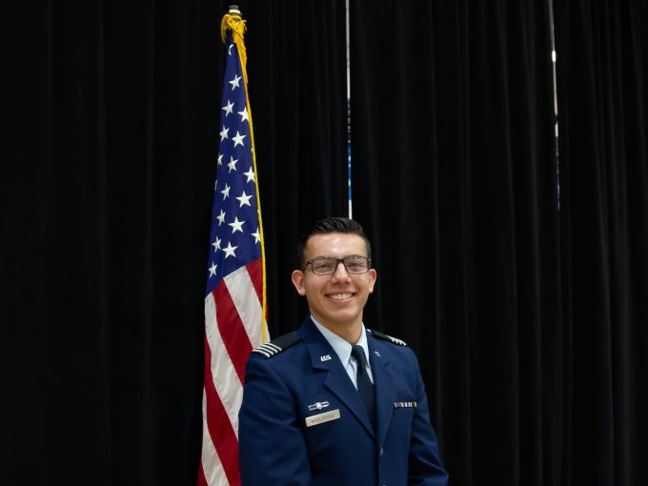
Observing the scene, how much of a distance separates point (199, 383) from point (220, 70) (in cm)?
102

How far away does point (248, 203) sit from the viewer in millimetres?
2094

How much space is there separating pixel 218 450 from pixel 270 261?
0.65 m

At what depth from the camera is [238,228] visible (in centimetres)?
207

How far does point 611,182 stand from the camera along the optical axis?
10.9 ft

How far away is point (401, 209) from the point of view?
2.59 m

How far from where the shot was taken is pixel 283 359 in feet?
5.17

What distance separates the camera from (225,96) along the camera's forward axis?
216 centimetres

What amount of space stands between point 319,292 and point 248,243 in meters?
0.51

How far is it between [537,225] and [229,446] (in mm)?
1716

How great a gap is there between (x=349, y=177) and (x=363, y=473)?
1248mm

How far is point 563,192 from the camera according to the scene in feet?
10.6

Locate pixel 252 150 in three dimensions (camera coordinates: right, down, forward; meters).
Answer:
(-0.22, -0.28, 2.13)

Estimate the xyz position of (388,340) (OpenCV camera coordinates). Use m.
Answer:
(0.17, 0.27, 1.86)

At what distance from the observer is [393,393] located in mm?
1634

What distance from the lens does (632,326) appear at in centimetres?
337

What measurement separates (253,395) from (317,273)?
1.07ft

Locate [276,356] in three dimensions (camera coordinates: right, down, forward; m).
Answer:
(-0.11, 0.27, 1.58)
